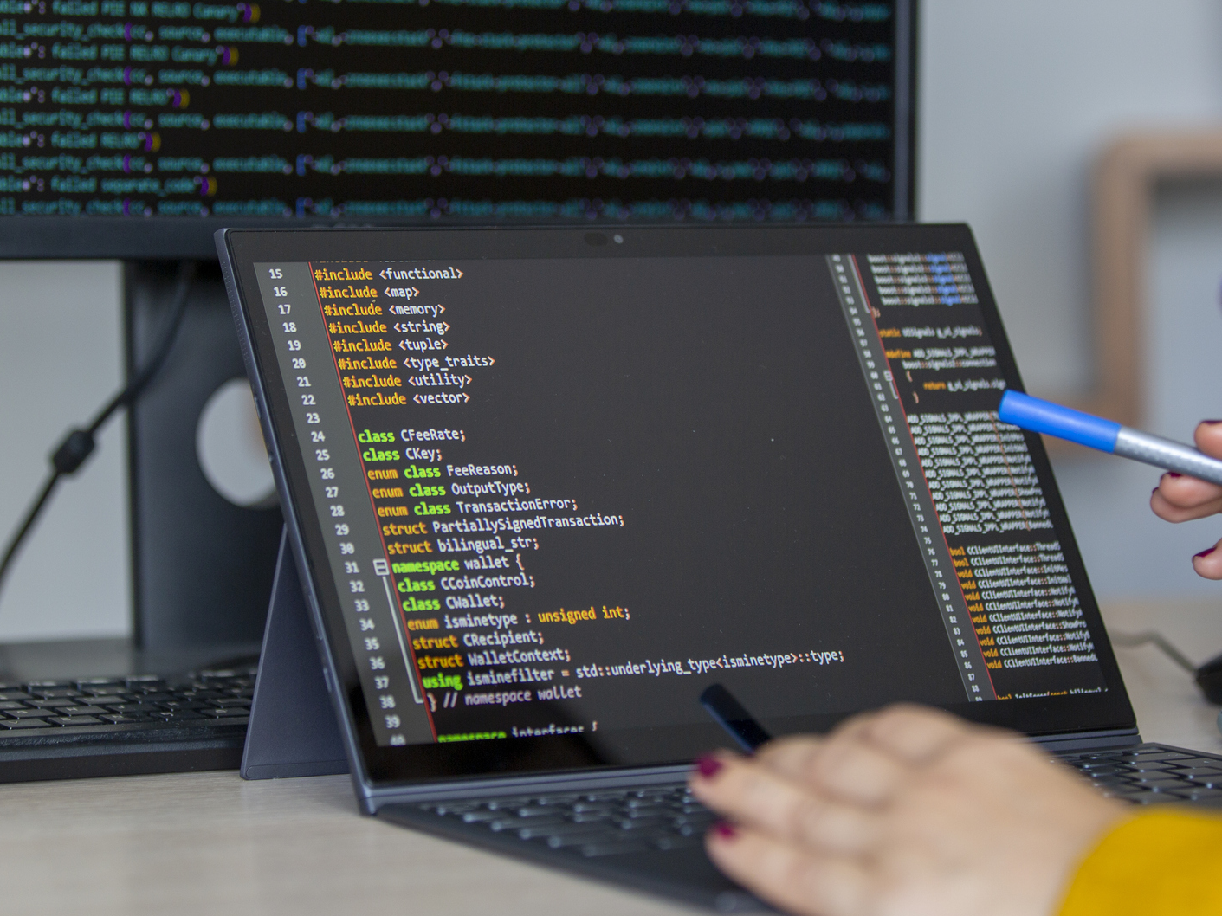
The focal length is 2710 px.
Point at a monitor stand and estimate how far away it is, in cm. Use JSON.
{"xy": [168, 515], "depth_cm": 115.7}
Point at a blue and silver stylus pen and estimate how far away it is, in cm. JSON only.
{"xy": [1215, 469], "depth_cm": 89.3}
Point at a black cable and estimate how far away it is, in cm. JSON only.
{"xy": [86, 443], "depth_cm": 118.2}
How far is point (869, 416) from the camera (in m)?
0.96
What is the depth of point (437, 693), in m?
0.86
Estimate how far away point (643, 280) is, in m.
0.96
